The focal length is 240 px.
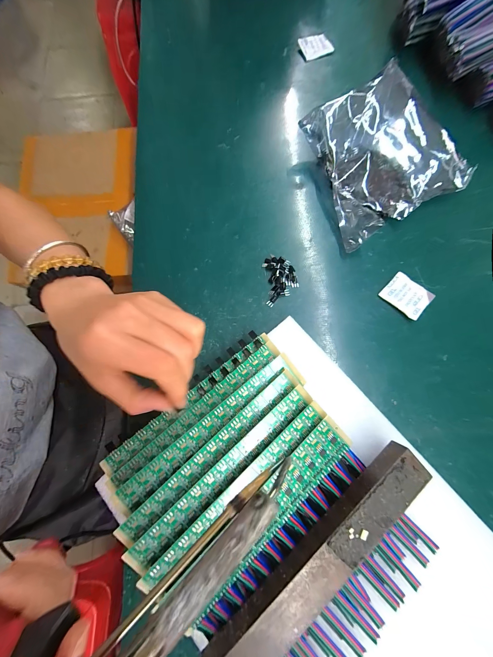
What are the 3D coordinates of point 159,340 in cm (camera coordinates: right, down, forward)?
(-5.6, 0.8, 15.2)

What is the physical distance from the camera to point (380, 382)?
216 mm

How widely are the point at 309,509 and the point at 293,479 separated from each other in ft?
0.08

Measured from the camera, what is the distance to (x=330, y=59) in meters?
0.31

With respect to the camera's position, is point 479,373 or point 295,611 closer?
point 295,611

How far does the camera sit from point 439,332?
0.23 meters

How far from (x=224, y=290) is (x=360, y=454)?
0.602ft

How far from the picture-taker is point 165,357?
0.15m

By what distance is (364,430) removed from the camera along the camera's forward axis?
0.19m

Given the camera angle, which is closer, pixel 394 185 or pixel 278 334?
pixel 278 334

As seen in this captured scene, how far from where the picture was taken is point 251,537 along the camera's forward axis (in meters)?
0.11

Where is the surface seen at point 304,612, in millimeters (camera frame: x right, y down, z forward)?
(36, 176, 146)

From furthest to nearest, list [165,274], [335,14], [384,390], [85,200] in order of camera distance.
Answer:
[85,200]
[335,14]
[165,274]
[384,390]

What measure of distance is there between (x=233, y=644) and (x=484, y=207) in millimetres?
438

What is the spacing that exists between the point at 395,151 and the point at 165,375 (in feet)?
1.18

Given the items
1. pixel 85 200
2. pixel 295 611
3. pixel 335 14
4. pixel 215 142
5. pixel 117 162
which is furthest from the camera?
pixel 85 200

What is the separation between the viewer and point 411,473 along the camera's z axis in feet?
0.54

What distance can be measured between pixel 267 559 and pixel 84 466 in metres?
0.28

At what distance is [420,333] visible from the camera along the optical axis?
0.23m

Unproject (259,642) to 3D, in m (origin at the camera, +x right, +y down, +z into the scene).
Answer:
(0.008, 0.188, 0.142)

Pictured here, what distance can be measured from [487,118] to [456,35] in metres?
0.10

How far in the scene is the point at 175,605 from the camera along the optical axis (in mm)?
95

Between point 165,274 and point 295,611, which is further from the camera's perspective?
point 165,274
